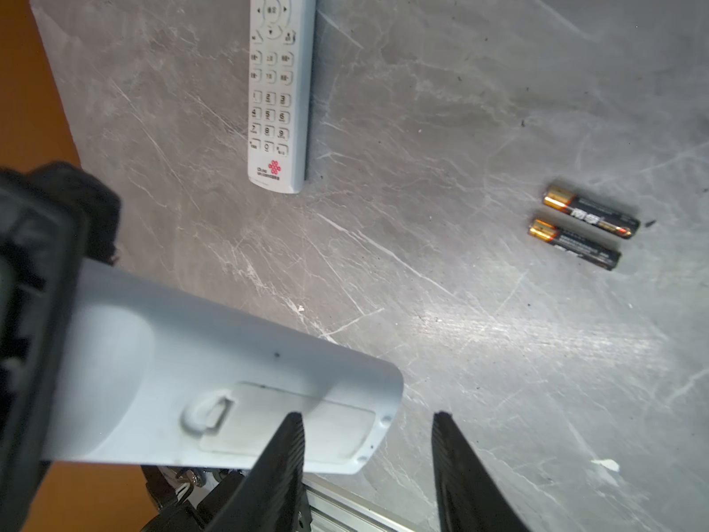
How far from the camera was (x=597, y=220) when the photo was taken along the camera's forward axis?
14.1 centimetres

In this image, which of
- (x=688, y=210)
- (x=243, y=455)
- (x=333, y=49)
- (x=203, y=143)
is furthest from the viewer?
(x=203, y=143)

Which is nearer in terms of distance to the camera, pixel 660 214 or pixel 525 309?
pixel 660 214

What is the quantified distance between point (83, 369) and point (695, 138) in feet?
0.768

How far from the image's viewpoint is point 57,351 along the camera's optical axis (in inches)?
2.73

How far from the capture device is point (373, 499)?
30.9 centimetres

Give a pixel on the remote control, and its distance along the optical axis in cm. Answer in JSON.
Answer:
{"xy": [233, 359], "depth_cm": 9.1}

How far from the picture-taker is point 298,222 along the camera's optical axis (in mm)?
263

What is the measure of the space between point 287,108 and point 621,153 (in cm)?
20.0

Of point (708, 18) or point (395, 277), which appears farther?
point (395, 277)

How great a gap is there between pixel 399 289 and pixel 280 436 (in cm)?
15.5

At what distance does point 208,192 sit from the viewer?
1.051ft

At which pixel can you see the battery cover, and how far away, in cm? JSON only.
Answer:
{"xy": [330, 429], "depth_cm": 11.2}

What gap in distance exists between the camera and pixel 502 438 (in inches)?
8.36

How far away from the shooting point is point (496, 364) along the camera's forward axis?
0.199 m

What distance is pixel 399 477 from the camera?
28.1 centimetres

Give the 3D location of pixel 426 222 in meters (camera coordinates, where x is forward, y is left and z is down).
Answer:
(0.200, -0.050, -0.028)

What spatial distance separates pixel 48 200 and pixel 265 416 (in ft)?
0.248

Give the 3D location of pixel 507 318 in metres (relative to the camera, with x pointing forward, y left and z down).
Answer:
(0.187, -0.099, 0.031)
